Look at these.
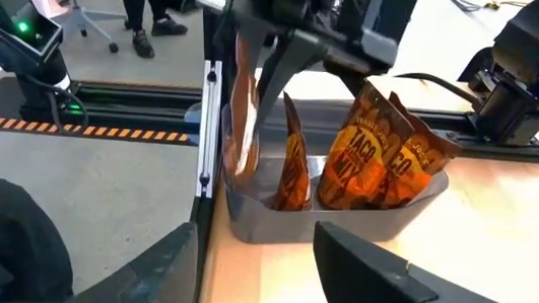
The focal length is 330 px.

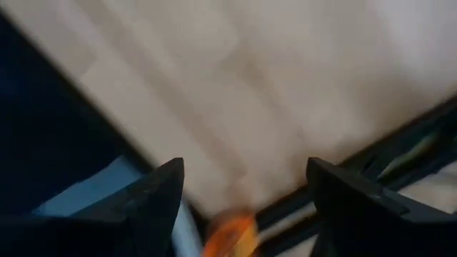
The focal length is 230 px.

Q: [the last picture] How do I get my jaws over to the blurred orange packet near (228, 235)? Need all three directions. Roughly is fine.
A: Left 0 inches, down 7 inches, forward 6 inches.
